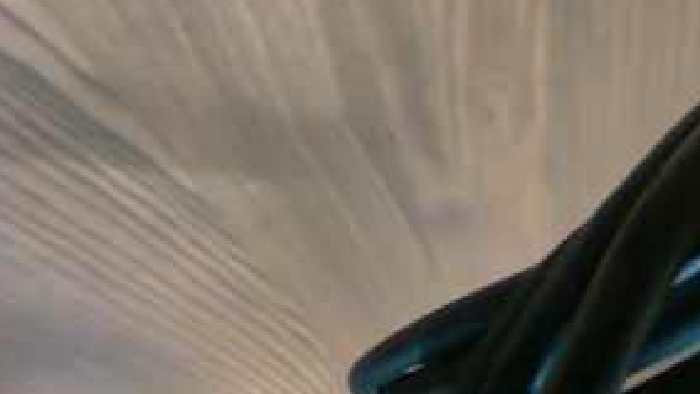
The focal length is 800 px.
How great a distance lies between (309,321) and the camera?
527 millimetres

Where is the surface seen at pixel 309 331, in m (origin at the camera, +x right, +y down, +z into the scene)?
(-0.025, 0.088, 0.539)

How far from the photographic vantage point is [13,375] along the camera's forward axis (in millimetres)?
480

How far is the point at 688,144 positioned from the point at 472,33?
0.252 m

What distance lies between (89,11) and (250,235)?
166mm

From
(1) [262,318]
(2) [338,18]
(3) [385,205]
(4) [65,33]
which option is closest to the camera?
(4) [65,33]

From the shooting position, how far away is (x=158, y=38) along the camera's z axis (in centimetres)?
28.4

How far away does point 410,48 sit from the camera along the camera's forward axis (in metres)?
0.317

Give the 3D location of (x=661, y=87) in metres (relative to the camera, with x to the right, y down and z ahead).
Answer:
(0.158, -0.056, 0.388)

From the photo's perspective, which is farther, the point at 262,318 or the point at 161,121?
the point at 262,318

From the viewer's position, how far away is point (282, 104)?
33.0cm

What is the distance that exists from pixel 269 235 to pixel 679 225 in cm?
35.2

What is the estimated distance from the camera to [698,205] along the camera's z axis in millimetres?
72

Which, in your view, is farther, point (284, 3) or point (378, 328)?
point (378, 328)

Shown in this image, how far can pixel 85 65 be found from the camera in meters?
0.288

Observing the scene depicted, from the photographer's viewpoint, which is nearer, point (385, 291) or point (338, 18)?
point (338, 18)

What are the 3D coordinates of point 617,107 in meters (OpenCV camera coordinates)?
(0.136, -0.046, 0.393)

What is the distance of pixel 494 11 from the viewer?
30.9 centimetres

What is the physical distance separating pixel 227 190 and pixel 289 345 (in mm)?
205

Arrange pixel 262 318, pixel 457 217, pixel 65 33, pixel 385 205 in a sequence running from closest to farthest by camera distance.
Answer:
pixel 65 33 < pixel 385 205 < pixel 457 217 < pixel 262 318

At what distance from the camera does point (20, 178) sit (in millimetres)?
333

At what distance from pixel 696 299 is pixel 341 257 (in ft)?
1.268

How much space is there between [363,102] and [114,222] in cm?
12.4
